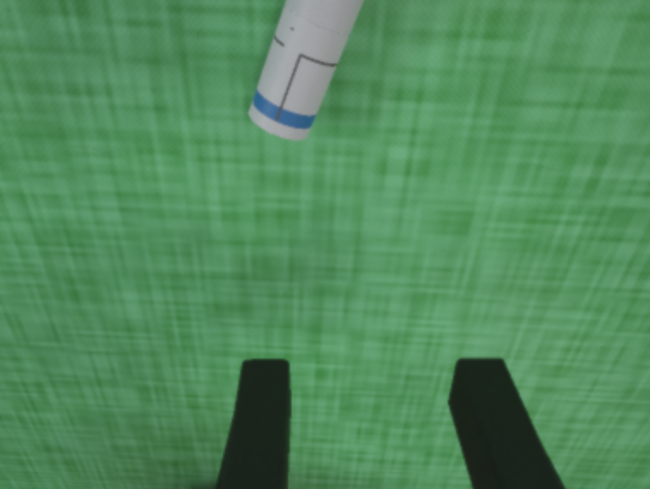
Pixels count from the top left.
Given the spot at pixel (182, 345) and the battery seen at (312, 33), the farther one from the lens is the spot at pixel (182, 345).
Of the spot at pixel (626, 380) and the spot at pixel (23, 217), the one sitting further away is the spot at pixel (626, 380).
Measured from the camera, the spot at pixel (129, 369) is 24.7 cm away.
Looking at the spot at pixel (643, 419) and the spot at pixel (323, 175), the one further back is the spot at pixel (643, 419).
